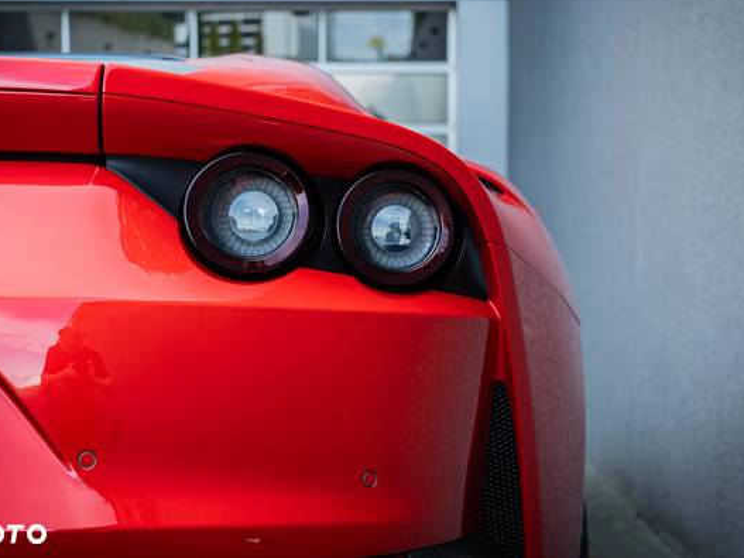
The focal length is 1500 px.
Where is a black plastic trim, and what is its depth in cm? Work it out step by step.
Location: (324, 206)
Edges: (106, 161), (484, 277)
Apparent size = √((484 - 106)² + (277 - 161)²) = 395 px
Real size ≈ 42.5 cm
Depth = focal length · real size / apparent size = 1500 · 42.5 / 395 = 161.4 cm
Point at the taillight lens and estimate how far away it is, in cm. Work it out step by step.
Location: (247, 214)
Edges: (185, 195), (309, 232)
Apparent size = √((309 - 185)² + (232 - 195)²) = 129 px
Real size ≈ 13.7 cm
Depth = focal length · real size / apparent size = 1500 · 13.7 / 129 = 159.3 cm
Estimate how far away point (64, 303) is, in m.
1.515
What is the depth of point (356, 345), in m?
1.563
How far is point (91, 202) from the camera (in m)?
1.569
